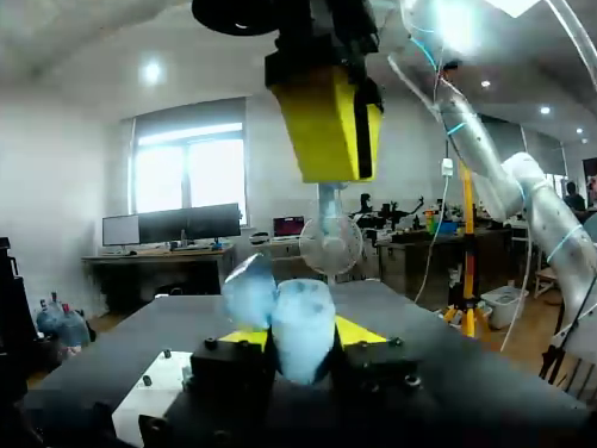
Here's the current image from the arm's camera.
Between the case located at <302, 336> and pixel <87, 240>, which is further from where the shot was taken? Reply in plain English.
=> My answer is pixel <87, 240>.
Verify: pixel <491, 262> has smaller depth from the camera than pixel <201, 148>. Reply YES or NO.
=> YES.
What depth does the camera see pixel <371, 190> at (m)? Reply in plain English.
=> I'd estimate 2.79 metres.
